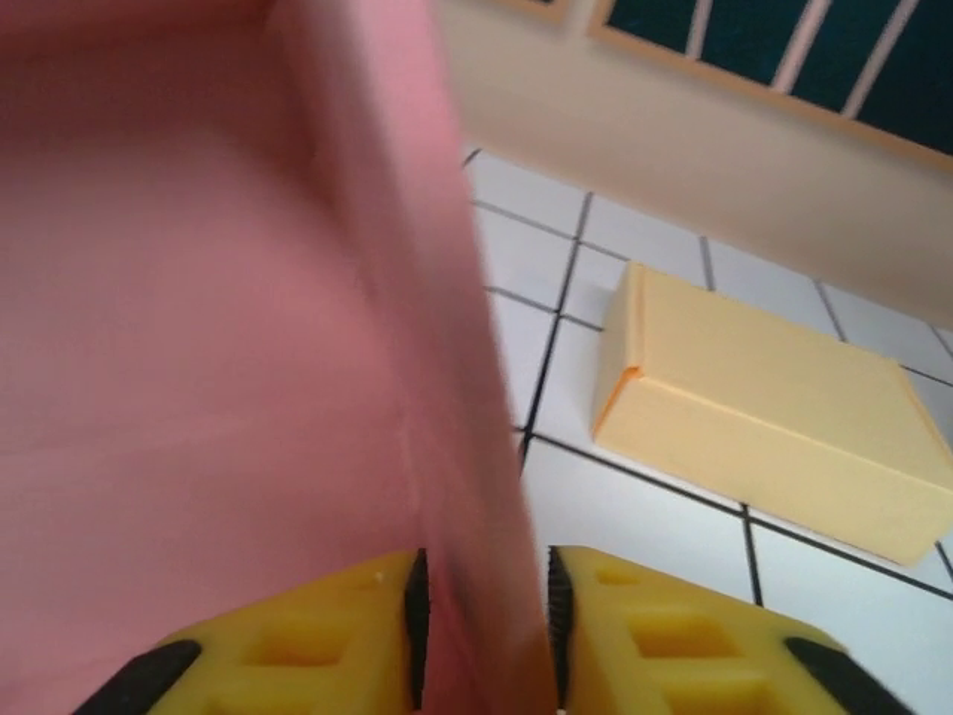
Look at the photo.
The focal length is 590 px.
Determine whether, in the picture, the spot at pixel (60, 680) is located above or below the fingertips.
Below

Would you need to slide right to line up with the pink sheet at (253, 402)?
No

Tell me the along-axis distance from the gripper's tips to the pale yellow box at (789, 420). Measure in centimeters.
14

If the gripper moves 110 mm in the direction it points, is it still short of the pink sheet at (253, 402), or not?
No

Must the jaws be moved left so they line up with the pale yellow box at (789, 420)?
No

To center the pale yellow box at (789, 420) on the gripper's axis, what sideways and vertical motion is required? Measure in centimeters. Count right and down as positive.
13, 5

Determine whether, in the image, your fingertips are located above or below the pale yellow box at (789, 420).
Below

